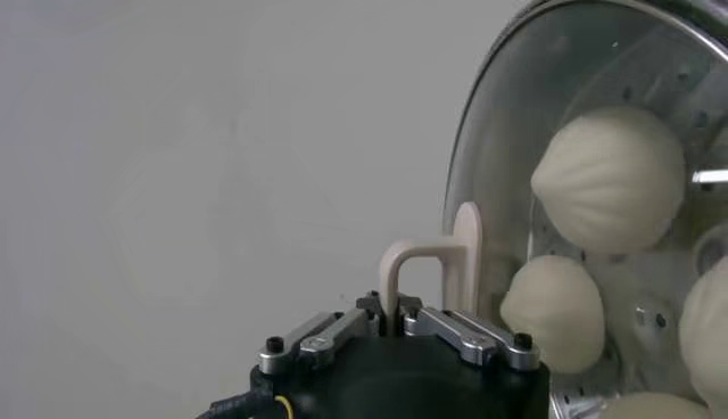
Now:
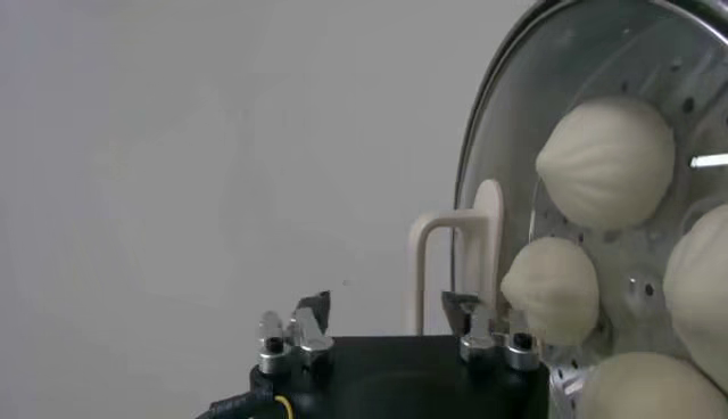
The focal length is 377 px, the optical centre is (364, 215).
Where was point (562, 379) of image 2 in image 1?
[569, 406]
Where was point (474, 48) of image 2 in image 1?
[470, 46]
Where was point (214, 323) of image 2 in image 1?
[210, 340]
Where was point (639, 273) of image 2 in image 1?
[649, 302]
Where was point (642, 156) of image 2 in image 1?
[649, 175]
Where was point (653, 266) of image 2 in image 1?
[664, 295]
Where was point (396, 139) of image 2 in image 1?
[391, 144]
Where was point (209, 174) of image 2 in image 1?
[199, 187]
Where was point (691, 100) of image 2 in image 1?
[702, 114]
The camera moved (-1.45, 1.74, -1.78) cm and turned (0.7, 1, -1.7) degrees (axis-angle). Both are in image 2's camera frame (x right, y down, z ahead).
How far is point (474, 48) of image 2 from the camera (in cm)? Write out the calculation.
Match in image 1: (470, 46)
Lens distortion: small
With the camera's turn undone = (470, 46) rotated by (-0.7, -1, 1.7) degrees = (467, 55)
Shift in x = 467 - 474 = -7 px, too small to triangulate
Estimated depth: about 49.1 cm
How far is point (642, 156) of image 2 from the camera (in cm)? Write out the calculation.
Match in image 1: (649, 175)
Lens distortion: small
With the camera's turn undone = (649, 175) rotated by (-0.7, -1, 1.7) degrees = (639, 188)
Shift in y = 188 - 156 = 32 px
Pixels from centre = 188 - 215 = -27 px
Depth = (focal length * move down - pixels from centre * move ahead) / shift = (377 * 1.74 - (-27) * (-1.78)) / 32 = (655.98 - 48.06) / 32 = 607.92 / 32 = 19.0 cm
